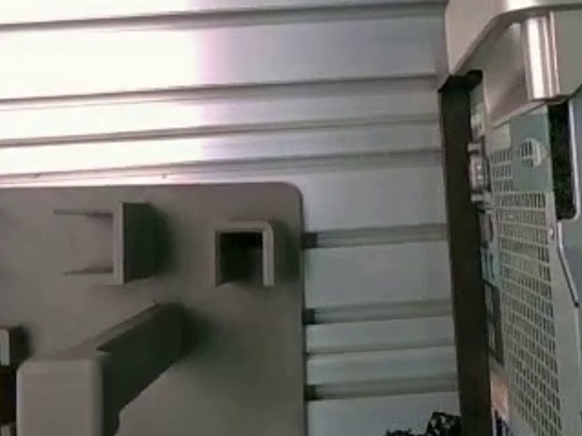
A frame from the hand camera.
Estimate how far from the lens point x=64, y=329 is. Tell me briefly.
From the viewpoint of this photo, point x=64, y=329 is 38.8 centimeters away.
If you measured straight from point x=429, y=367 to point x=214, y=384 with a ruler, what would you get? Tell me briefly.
The 3D distance between point x=429, y=367 and point x=214, y=384 comes to 11.2 centimeters.
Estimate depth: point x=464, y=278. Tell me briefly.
Point x=464, y=278 lies at roughly 35.8 centimeters from the camera.
